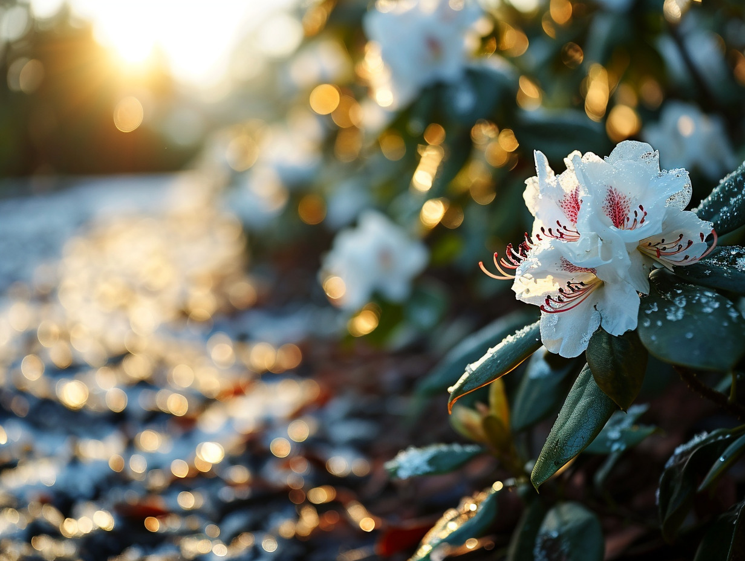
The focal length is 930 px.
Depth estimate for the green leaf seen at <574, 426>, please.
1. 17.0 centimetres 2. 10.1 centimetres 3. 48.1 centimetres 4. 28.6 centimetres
3
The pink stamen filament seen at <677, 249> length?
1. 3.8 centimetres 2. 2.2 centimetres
1
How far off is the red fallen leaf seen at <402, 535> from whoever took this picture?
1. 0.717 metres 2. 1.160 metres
1
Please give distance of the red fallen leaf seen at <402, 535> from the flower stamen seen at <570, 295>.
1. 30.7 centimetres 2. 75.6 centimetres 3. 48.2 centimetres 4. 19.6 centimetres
1
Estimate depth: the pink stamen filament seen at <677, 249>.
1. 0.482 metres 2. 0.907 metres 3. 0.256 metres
1
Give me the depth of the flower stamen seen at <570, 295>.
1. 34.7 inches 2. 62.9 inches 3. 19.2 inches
3
